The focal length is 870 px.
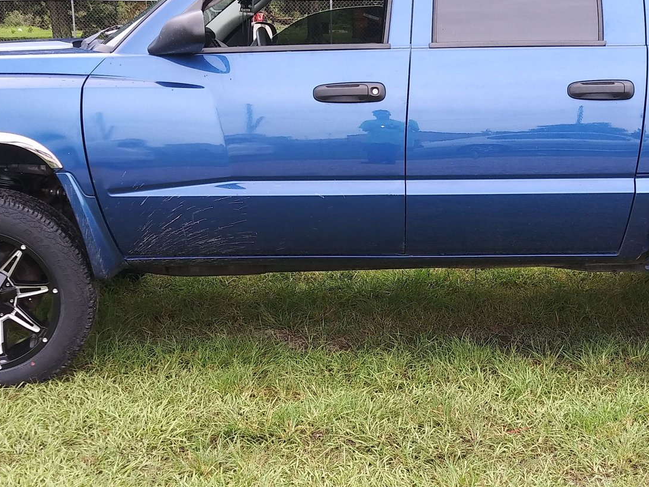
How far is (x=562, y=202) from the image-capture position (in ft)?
11.5

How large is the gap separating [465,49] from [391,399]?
147 centimetres

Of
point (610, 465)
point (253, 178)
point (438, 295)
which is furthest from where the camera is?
point (438, 295)

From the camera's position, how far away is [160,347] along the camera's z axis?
4191 millimetres

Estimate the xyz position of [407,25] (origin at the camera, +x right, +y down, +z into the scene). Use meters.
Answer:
(0.34, -0.89, 3.59)

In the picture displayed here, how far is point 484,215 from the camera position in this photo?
11.7ft

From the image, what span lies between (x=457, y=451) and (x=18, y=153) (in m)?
2.23

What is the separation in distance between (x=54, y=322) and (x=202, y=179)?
0.91 meters

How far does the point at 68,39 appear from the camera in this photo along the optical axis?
4550 millimetres

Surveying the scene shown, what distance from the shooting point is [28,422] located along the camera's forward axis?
3.44 meters

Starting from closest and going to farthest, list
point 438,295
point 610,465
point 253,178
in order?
point 610,465
point 253,178
point 438,295

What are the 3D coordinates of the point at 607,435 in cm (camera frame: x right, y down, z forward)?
(109, 74, 321)

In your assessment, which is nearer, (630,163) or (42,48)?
(630,163)

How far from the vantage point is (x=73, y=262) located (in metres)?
3.74

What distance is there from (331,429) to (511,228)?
1115 millimetres

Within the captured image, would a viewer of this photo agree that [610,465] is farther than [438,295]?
No

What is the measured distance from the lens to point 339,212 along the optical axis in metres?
3.60

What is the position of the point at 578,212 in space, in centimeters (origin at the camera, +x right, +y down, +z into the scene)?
(105, -13, 354)

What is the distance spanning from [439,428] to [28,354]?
1791mm

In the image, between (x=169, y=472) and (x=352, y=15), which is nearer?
(x=169, y=472)

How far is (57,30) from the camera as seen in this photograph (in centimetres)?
1899

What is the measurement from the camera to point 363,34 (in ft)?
12.7

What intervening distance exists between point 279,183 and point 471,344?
4.14 feet
